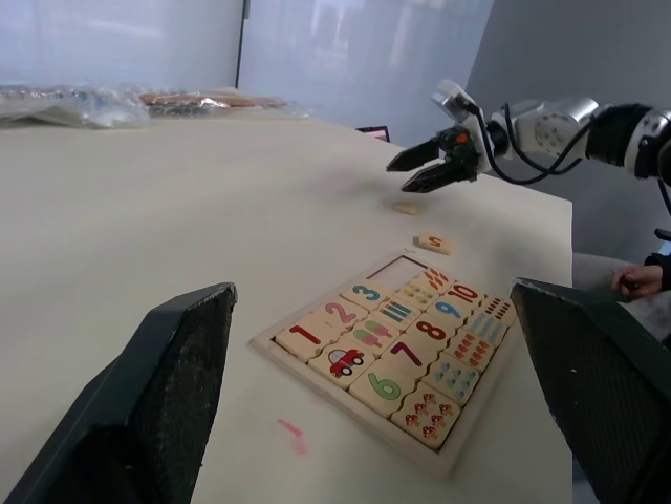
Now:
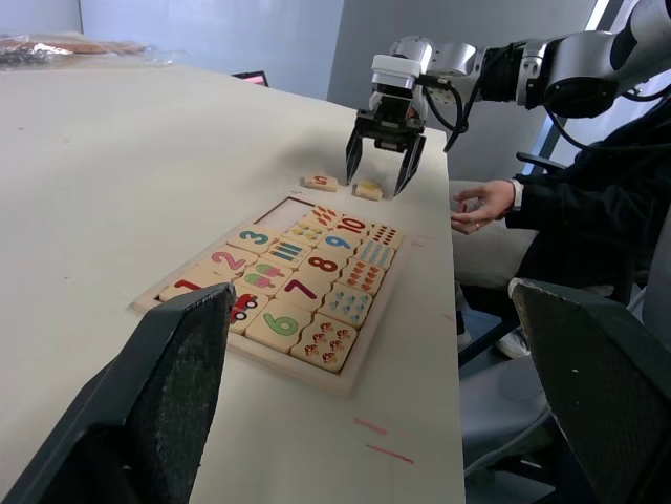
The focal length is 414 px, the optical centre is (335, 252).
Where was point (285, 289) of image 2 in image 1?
[391, 350]
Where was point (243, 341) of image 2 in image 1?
[346, 397]
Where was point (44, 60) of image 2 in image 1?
[207, 111]
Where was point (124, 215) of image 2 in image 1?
[253, 256]
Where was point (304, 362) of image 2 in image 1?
[404, 432]
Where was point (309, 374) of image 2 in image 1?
[407, 445]
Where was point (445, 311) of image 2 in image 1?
hidden
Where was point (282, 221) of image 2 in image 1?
[394, 279]
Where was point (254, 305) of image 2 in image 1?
[360, 361]
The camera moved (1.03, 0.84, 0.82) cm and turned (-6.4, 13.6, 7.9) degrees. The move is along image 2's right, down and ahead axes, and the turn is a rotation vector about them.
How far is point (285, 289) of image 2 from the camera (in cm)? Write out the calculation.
Match in image 1: (391, 350)
Lens distortion: small
Without the rotation = (391, 350) rotated by (6.4, -13.6, -7.9) degrees = (302, 300)
Disparity in x = 302 - 285 = 17 px
Pixels from centre = 302 - 335 = -33 px
Depth = (focal length * move right - pixels from centre * move ahead) / disparity = (414 * 1.03 - (-33) * 0.82) / 17 = (426.42 - (-27.06)) / 17 = 453.48 / 17 = 26.7 cm
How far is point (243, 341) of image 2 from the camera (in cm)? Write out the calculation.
Match in image 1: (346, 397)
Lens distortion: small
Without the rotation = (346, 397) rotated by (6.4, -13.6, -7.9) degrees = (265, 353)
Disparity in x = 265 - 243 = 22 px
Pixels from centre = 265 - 335 = -70 px
Depth = (focal length * move right - pixels from centre * move ahead) / disparity = (414 * 1.03 - (-70) * 0.82) / 22 = (426.42 - (-57.4)) / 22 = 483.82 / 22 = 22.0 cm
